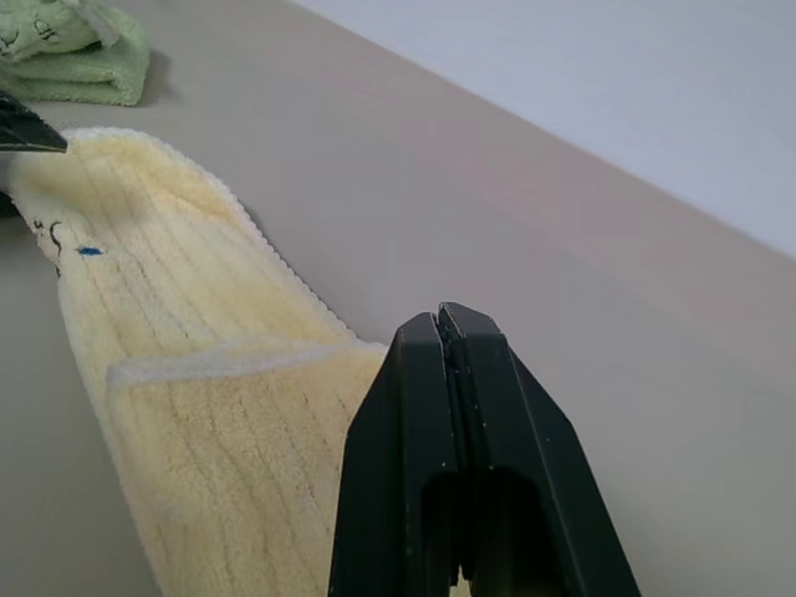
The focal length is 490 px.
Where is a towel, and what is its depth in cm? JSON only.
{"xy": [228, 384], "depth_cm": 16.1}
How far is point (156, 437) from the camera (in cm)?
14.5
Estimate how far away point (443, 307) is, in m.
0.09
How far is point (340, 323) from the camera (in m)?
0.23
